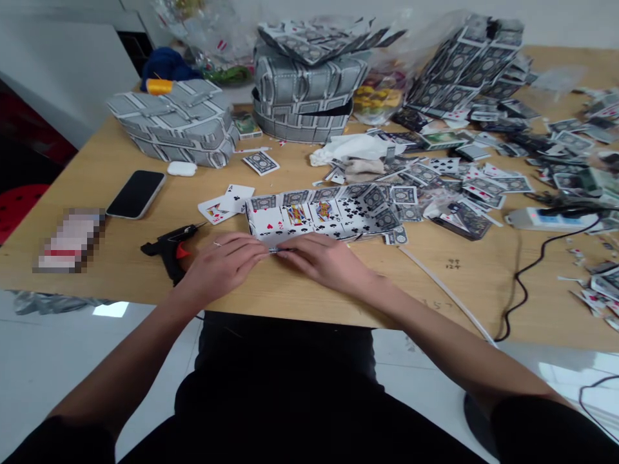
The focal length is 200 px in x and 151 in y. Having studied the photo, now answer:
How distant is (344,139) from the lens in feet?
1.60

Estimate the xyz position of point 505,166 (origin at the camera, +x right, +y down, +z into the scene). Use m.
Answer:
(0.473, -0.218, 0.593)

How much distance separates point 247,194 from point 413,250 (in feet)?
1.19

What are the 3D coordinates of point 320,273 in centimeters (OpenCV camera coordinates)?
(1.2, 7.3, 27.7)

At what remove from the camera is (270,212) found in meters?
0.40

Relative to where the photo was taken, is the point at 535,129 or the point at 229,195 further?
the point at 535,129

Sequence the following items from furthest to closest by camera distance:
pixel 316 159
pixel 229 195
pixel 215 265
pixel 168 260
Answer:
pixel 316 159 → pixel 229 195 → pixel 168 260 → pixel 215 265

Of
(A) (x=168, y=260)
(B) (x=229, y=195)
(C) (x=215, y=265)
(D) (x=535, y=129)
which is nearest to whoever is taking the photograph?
(C) (x=215, y=265)

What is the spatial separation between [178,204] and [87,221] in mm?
180

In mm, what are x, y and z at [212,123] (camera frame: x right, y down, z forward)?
(-184, -272, 351)

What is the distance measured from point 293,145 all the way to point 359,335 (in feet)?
1.93

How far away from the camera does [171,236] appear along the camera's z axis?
1.062ft

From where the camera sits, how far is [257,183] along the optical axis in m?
0.43

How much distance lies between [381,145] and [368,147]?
2.7 cm

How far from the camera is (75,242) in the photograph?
1.053ft

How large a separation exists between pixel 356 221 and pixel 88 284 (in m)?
0.52

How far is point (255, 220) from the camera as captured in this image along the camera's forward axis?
1.298 ft

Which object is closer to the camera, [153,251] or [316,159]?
[153,251]

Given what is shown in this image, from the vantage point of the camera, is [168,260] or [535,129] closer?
[168,260]

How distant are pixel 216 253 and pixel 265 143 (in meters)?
0.41

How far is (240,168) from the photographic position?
0.44 m

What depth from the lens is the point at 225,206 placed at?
390 mm

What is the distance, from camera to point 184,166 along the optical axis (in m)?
0.40
